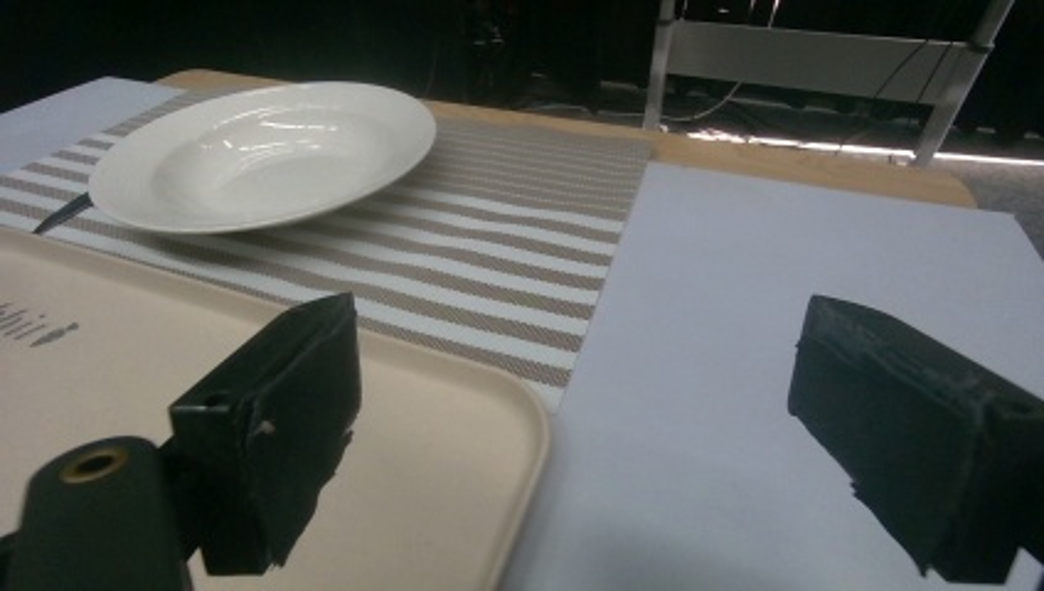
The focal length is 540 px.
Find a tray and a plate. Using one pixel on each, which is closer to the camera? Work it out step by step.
Tray: at (121, 328), depth ≈ 26.6 cm
Plate: at (269, 153), depth ≈ 39.9 cm
Comparison: 26.6 < 39.9
Closer: tray
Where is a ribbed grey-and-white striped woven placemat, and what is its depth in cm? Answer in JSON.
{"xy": [469, 254], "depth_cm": 30.9}
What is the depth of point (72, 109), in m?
0.493
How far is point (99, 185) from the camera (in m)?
0.312
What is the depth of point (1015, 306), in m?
0.269
